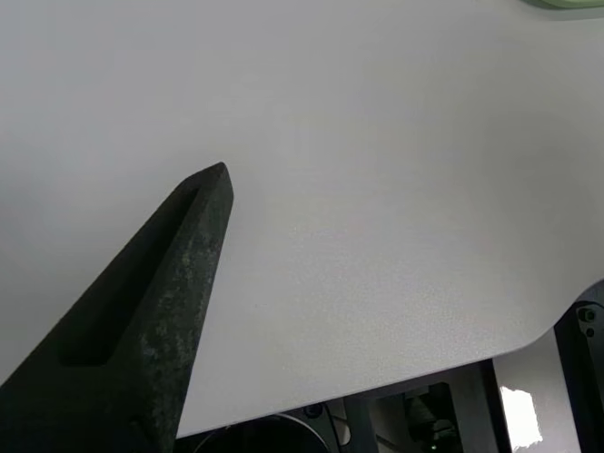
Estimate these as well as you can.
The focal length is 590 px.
point 556,159 depth from viewpoint - 28 cm
point 517,14 depth from viewpoint - 29 cm
point 209,333 depth from viewpoint - 26 cm
point 519,426 depth from viewpoint - 37 cm
